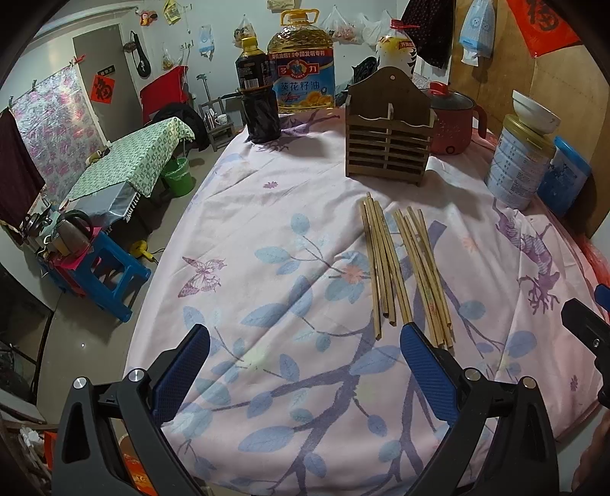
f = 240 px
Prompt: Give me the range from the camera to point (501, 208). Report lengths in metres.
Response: 0.335 m or so.

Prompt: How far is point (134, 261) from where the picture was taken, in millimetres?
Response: I'd say 1122 mm.

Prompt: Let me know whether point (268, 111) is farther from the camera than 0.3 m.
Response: Yes

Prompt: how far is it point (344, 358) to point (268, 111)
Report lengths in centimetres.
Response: It comes to 50.0 cm.

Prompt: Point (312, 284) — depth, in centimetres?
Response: 27.3 cm from the camera.

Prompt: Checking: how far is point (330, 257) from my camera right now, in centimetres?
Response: The depth is 29.4 cm.

